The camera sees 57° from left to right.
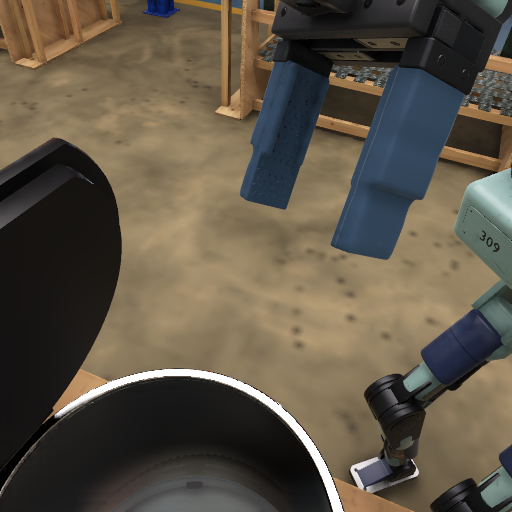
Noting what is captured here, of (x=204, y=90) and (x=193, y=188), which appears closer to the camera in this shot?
(x=193, y=188)

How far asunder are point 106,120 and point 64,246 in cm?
236.3

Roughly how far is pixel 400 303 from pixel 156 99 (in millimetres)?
1657

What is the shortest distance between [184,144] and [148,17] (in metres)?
1.66

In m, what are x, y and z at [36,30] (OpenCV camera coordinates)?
(-1.185, -1.217, 2.569)

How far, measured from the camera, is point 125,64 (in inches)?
108.38

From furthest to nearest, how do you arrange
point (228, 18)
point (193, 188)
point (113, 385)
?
point (228, 18), point (193, 188), point (113, 385)

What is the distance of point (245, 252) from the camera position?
5.568 ft

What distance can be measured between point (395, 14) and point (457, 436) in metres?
1.30

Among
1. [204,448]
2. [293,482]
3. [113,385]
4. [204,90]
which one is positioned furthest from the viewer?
[204,90]

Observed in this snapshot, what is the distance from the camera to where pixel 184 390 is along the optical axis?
204mm

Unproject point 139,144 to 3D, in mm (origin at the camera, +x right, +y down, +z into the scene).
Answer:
(-529, -506, 2162)

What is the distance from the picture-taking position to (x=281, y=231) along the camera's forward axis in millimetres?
1787

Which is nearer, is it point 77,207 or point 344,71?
point 77,207

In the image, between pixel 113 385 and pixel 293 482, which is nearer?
pixel 113 385

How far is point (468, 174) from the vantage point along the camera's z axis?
2.12 m

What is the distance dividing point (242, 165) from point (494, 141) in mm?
1264

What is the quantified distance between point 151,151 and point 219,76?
0.84 m

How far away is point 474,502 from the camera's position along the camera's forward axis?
70.3cm

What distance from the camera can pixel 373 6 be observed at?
183 millimetres

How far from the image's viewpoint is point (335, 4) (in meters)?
0.19

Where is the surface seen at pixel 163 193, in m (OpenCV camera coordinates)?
(-0.372, -0.252, 1.916)

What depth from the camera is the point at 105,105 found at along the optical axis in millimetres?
2401
